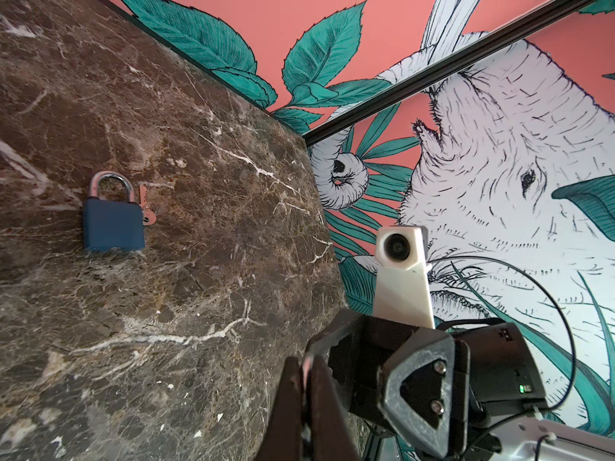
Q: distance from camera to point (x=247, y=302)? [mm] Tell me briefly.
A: In camera coordinates, point (x=247, y=302) has a depth of 366 mm.
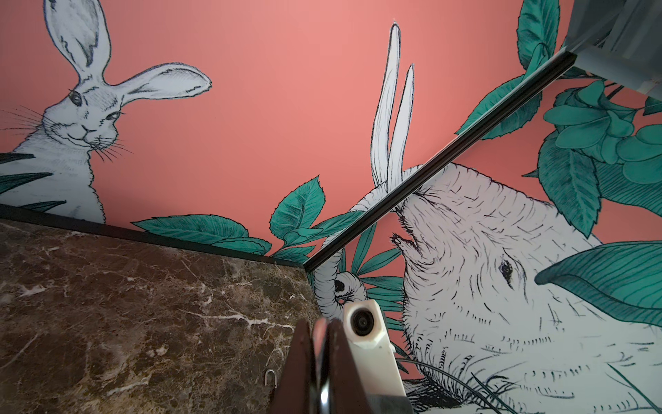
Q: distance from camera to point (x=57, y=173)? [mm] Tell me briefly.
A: In camera coordinates, point (x=57, y=173) has a depth of 313 mm.
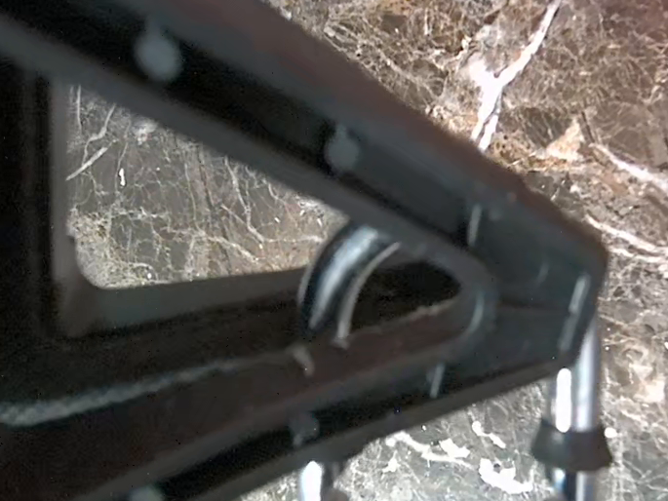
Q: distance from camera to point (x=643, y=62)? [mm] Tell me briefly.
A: In camera coordinates, point (x=643, y=62) has a depth of 230 mm.
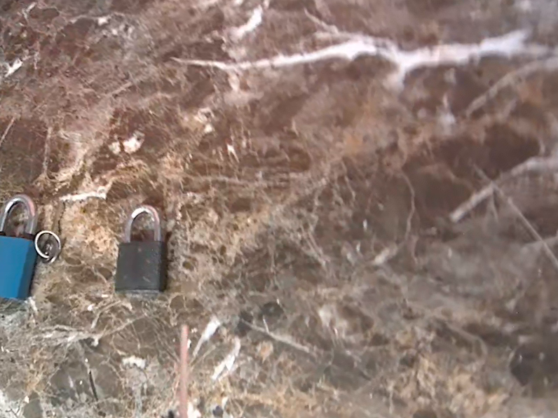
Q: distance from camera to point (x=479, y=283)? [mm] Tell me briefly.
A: In camera coordinates, point (x=479, y=283) has a depth of 230 mm.
